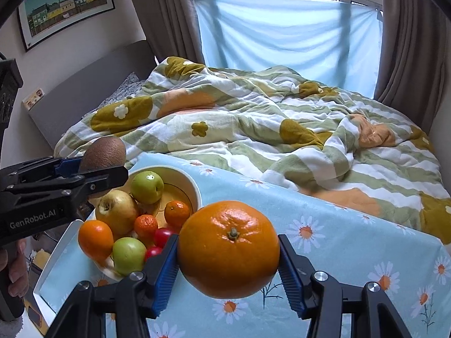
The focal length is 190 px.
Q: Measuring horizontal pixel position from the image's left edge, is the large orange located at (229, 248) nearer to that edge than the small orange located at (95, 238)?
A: no
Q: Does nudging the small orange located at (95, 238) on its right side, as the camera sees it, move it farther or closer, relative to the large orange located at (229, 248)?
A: farther
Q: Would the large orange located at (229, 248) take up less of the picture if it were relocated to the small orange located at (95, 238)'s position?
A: yes
